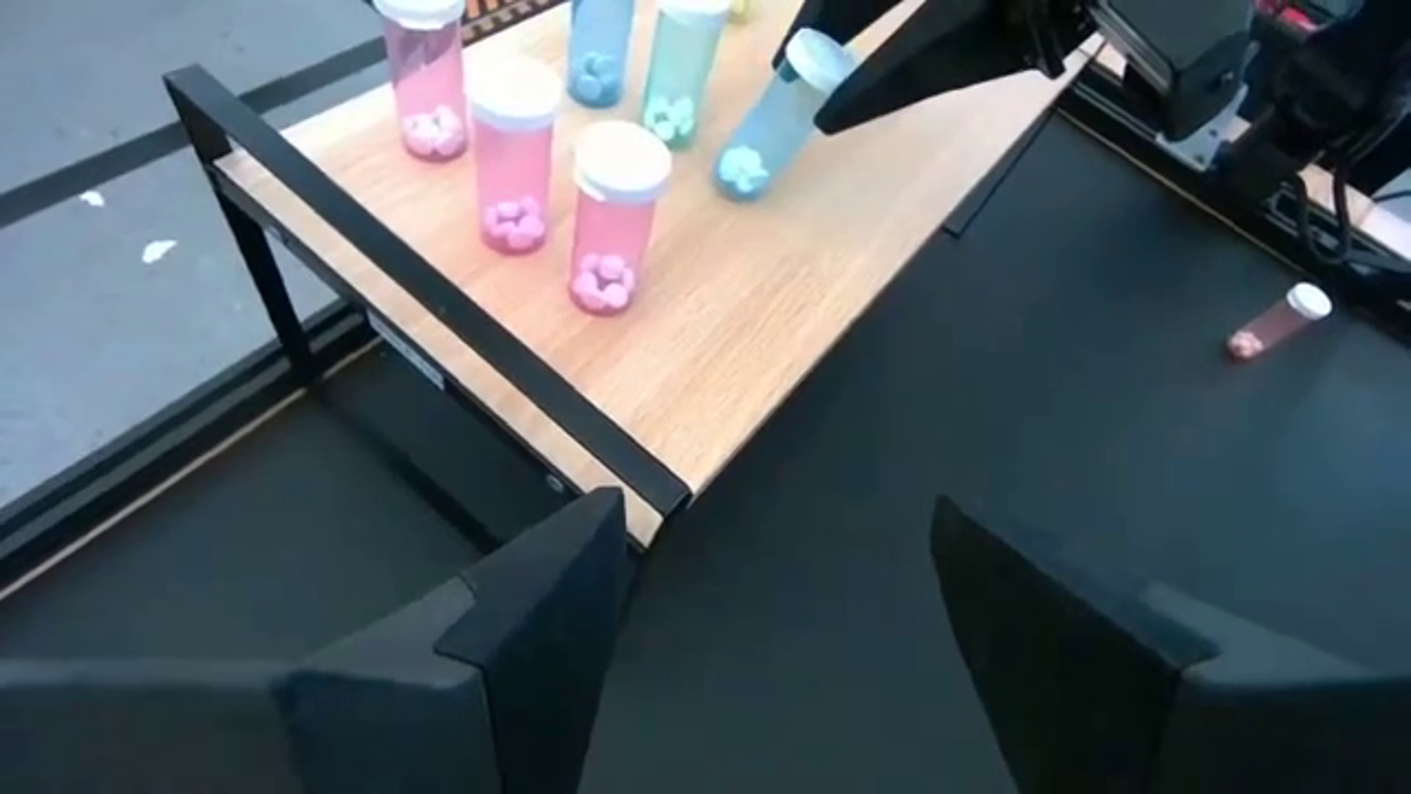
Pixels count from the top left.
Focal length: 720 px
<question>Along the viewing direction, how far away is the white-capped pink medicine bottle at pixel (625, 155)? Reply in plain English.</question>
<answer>About 194 mm.</answer>
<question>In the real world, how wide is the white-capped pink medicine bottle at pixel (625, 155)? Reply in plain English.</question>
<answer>Around 22 mm across.</answer>
